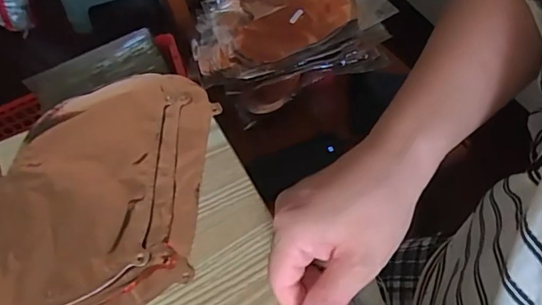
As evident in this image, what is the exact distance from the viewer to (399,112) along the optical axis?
28.2cm

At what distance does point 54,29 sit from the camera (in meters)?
1.98

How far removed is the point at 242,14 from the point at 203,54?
0.12 m

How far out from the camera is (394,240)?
0.26 meters

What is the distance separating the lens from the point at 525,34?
0.981ft

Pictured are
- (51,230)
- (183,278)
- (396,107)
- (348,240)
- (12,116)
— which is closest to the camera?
(348,240)

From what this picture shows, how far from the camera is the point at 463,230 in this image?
1.438 feet

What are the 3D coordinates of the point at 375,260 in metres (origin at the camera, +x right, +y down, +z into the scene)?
(0.059, 0.060, 0.256)

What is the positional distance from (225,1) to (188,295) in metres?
0.69

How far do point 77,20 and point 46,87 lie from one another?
1.24 meters

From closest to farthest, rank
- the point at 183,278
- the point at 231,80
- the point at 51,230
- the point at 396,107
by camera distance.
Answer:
the point at 396,107 < the point at 183,278 < the point at 51,230 < the point at 231,80

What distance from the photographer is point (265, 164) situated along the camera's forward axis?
76.9cm

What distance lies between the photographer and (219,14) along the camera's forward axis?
89.4cm

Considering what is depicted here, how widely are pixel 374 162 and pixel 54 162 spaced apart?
11.28 inches

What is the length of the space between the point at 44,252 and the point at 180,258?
0.357 ft

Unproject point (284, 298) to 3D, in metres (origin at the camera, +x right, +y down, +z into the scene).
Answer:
(0.010, 0.089, 0.286)

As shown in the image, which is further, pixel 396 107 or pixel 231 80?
pixel 231 80

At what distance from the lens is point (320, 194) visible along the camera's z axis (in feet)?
0.87

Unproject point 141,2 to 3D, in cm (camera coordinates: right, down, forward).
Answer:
(-50.9, -60.7, 192.5)

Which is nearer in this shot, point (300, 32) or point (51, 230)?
point (51, 230)

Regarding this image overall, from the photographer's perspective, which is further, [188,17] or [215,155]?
[188,17]

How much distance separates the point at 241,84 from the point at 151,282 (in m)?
0.48

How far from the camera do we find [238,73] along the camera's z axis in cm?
77.4
